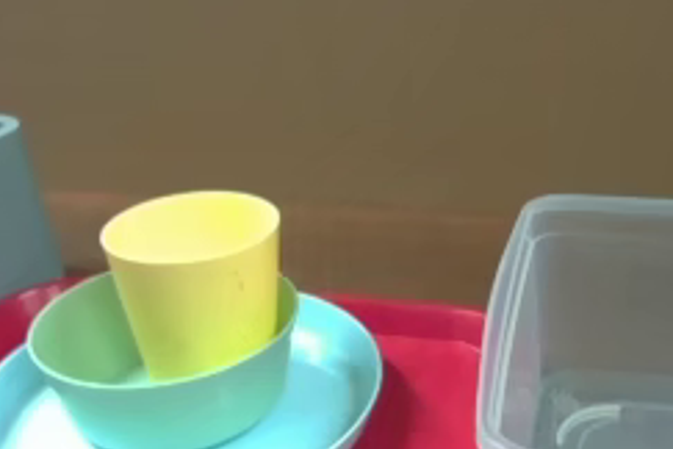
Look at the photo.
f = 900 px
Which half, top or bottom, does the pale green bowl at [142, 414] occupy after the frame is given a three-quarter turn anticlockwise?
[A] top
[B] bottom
A
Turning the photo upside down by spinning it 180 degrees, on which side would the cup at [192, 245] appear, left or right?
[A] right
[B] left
A
